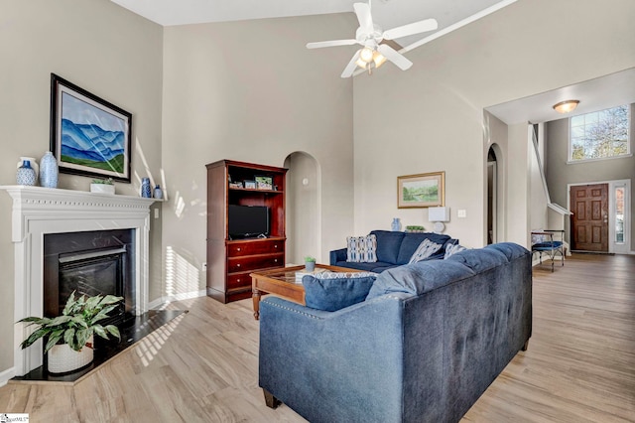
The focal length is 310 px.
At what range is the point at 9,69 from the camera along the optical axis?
2.28 meters

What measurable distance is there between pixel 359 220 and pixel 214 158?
3.21 m

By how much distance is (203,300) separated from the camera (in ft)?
13.9

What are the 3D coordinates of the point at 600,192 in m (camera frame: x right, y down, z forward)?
(8.19, -0.56, 9.01)

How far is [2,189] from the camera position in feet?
7.09

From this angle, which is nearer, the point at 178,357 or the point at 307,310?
the point at 307,310

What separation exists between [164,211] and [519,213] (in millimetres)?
5857

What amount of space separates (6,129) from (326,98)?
482cm

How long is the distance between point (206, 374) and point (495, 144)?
5.71 meters

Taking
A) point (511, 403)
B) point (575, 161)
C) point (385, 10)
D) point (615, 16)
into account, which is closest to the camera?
point (511, 403)

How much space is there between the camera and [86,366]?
235cm

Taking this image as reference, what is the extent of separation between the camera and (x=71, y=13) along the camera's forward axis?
286 cm

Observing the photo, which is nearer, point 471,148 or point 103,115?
point 103,115

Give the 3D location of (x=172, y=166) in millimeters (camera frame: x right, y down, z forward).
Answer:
(-1968, -611, 4219)

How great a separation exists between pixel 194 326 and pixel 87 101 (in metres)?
2.44

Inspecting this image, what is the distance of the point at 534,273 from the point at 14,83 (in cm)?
770

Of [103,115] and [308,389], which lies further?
[103,115]

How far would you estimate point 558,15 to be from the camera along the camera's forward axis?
418 cm

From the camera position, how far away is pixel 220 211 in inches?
165

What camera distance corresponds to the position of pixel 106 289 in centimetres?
319

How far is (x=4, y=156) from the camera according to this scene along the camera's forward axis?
2.25 m

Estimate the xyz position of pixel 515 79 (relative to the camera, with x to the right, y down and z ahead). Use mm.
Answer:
(2933, -1948, 4617)

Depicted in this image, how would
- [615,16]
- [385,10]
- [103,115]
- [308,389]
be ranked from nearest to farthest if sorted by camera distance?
1. [308,389]
2. [103,115]
3. [615,16]
4. [385,10]
